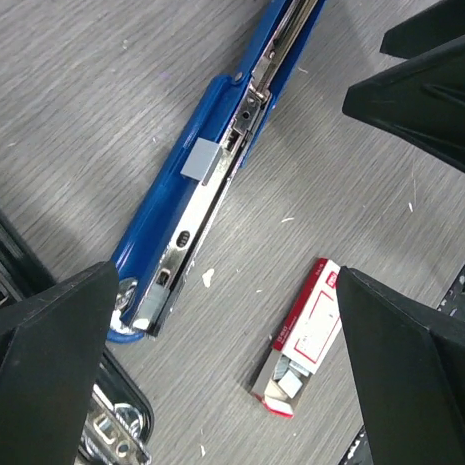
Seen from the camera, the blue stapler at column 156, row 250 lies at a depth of 19.0 cm.
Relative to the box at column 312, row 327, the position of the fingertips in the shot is higher.
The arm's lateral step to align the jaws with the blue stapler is 3.4 cm to the left.
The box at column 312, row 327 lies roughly 12.6 cm from the fingertips.
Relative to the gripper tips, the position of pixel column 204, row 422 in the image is lower.
